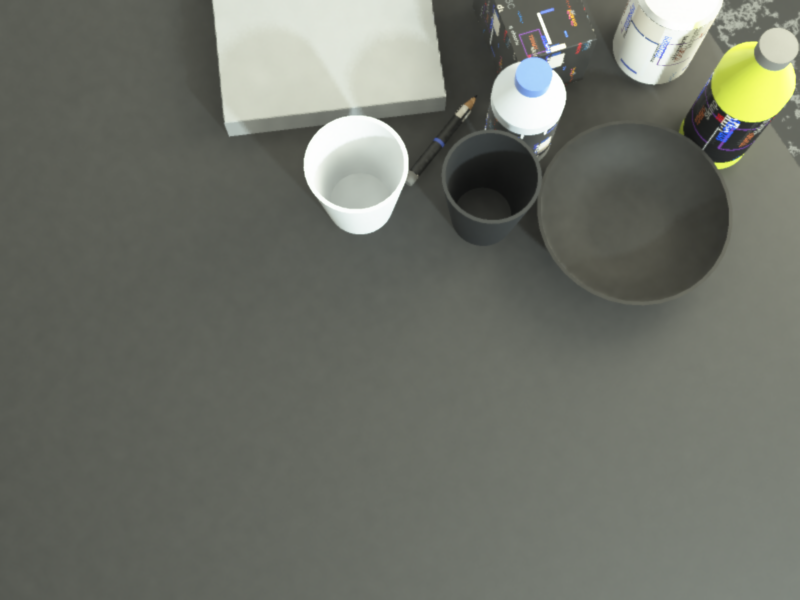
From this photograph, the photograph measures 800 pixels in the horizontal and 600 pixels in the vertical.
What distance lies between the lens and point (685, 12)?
893 mm

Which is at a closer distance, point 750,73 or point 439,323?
point 750,73

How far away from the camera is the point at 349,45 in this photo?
97.2cm

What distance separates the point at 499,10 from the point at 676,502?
1.473 ft

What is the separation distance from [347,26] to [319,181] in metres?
0.161

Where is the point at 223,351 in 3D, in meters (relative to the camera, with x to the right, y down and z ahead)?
(-0.154, 0.045, 0.932)

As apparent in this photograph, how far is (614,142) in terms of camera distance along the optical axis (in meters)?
0.957

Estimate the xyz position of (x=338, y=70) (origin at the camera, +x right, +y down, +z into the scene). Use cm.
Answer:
(-5.6, -20.8, 96.6)

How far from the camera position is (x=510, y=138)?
87.8cm

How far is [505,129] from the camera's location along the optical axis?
90.7cm

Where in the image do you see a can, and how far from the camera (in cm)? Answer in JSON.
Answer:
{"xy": [661, 37], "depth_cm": 91.0}

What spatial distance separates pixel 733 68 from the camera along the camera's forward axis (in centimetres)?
85.0

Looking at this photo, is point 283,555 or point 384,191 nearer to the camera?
point 283,555

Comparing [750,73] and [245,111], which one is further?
[245,111]

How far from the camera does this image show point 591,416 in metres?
0.918

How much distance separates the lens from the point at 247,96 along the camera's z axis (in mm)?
959

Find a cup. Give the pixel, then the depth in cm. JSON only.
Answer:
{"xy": [489, 185], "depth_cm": 96.1}

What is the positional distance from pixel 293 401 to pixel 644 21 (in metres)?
0.442

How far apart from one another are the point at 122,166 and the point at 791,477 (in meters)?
0.651
